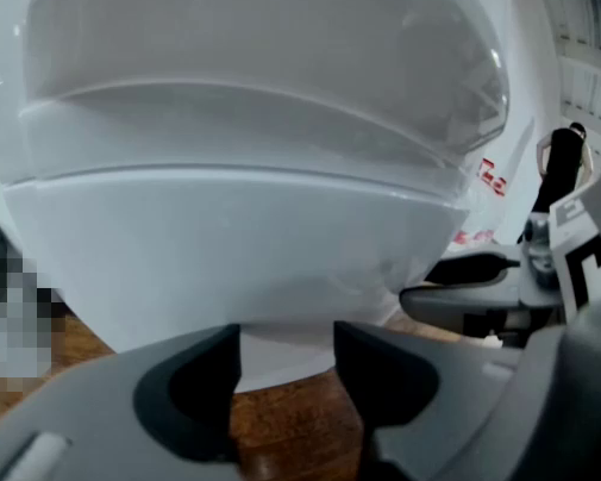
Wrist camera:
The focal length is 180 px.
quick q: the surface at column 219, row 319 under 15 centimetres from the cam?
yes

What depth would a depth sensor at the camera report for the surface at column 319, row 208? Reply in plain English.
Roughly 8.3 centimetres.

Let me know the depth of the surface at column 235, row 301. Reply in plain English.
Depth: 9.2 centimetres.

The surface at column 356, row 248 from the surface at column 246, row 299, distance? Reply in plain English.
~7.0 centimetres

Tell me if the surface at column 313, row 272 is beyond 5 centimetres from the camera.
yes

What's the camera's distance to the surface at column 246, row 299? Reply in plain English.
9.4 centimetres or so.

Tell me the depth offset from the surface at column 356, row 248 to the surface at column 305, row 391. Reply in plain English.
Looks like 18.2 centimetres.

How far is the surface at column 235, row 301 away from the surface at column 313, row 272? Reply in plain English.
About 4.7 centimetres.

